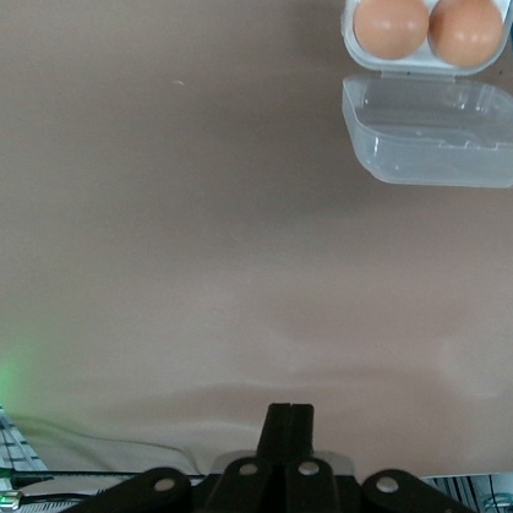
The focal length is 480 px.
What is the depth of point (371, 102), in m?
0.329
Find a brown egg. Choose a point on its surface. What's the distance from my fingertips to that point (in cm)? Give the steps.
Where the fingertips would meet: pixel (289, 431), depth: about 16.4 cm
Brown egg: pixel (391, 15), depth: about 26.3 cm
Forward = object depth - fingertip depth = 26.3 - 16.4 = 9.9 cm
Right of the fingertips: about 5.0 cm
Down from the fingertips: about -19.5 cm
Total distance = sqrt(forward^2 + right^2 + down^2) = sqrt(9.9^2 + 5.0^2 + (-19.5)^2) = 22.4 cm
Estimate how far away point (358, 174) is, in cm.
38.8
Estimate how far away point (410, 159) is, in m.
0.231
